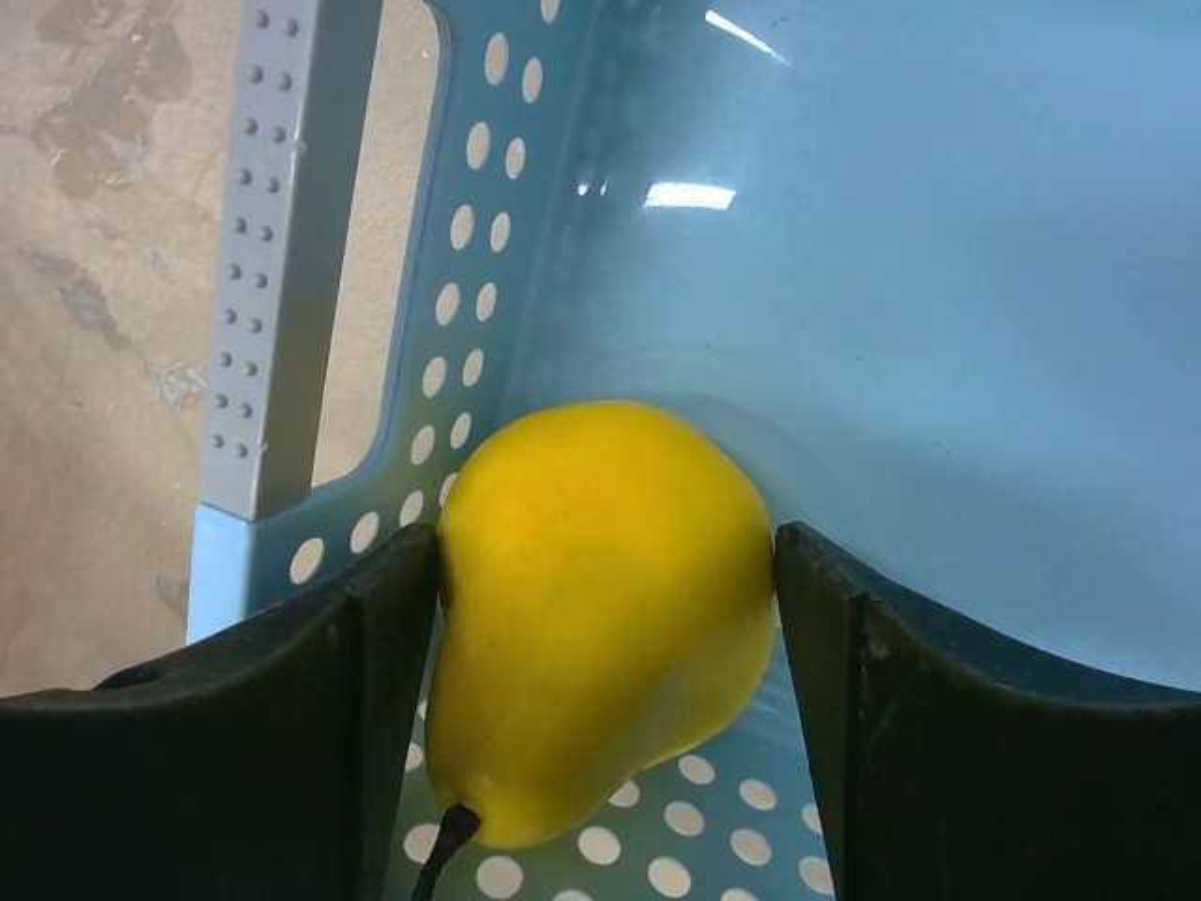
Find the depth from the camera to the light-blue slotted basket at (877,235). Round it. 15cm
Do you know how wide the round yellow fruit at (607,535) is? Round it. 6cm
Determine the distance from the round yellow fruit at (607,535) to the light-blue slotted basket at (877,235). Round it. 9cm
